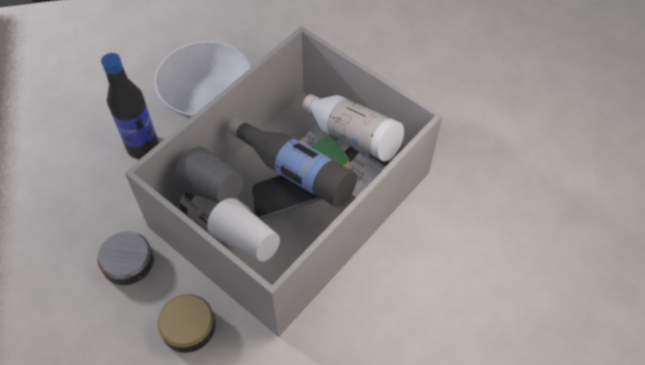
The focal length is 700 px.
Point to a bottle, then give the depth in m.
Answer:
(298, 162), 1.058 m

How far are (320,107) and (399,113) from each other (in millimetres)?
136

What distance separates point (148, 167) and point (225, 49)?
371mm

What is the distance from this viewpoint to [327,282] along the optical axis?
1.128 metres

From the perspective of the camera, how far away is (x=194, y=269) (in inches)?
45.17

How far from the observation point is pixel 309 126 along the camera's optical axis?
1.300 meters

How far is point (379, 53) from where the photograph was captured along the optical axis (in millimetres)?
1402

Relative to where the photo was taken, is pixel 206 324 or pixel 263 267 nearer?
pixel 206 324

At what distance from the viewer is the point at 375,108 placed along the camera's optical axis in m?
1.209

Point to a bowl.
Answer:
(198, 75)

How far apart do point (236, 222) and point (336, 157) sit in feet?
0.683

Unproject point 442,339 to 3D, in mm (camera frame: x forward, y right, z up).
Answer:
(1084, 187, -244)

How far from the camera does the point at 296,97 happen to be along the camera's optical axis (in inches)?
52.40

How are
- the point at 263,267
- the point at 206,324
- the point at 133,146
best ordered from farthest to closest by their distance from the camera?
the point at 133,146, the point at 263,267, the point at 206,324

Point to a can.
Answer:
(187,323)

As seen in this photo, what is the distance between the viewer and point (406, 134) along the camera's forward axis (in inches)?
47.17

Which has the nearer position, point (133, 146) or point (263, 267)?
point (263, 267)

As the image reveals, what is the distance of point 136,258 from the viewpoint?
1.119 metres

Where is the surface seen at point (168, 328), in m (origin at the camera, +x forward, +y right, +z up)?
(1.057, -0.233, -0.220)

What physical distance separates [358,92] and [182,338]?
0.503 meters
